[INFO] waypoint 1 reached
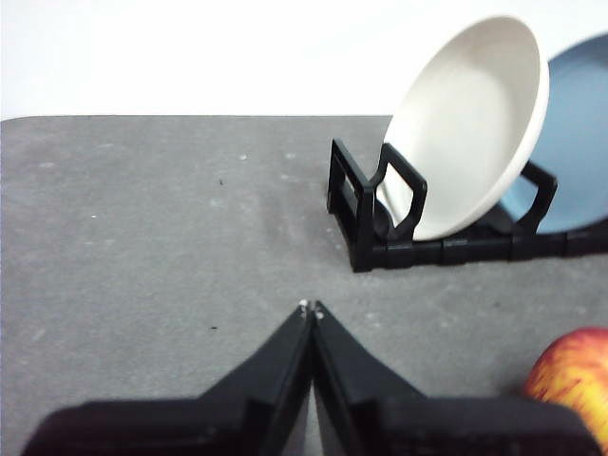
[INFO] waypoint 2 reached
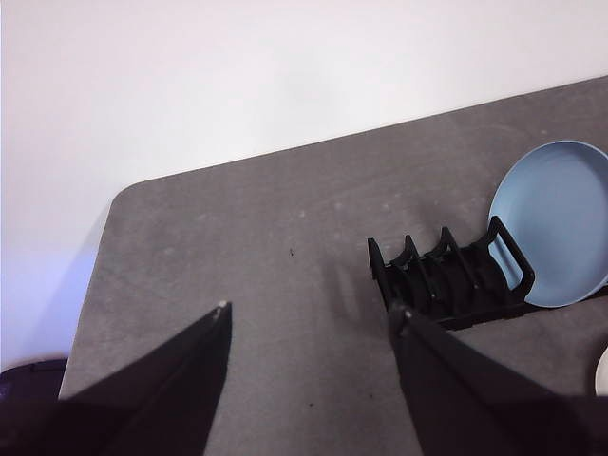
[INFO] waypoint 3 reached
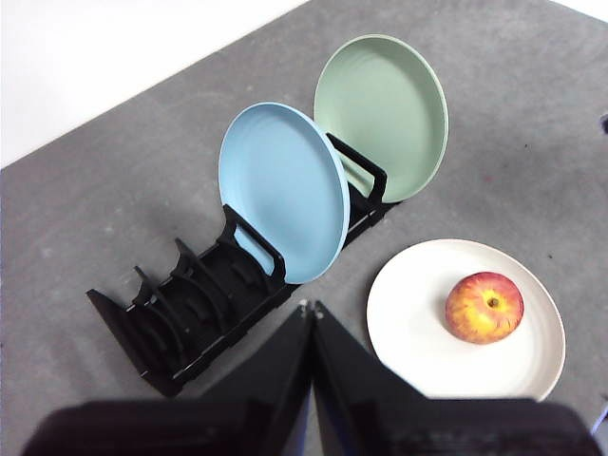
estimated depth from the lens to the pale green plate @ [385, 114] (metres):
0.534
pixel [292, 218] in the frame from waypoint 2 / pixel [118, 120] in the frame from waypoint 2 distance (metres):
0.374
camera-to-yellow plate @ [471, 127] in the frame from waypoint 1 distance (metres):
0.395
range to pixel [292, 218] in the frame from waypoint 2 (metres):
0.747
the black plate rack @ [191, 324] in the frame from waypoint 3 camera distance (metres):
0.486
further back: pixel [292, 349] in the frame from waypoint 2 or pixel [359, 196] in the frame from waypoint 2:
pixel [359, 196] in the frame from waypoint 2
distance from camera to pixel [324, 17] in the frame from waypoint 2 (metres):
0.723
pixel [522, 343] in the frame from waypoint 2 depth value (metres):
0.531
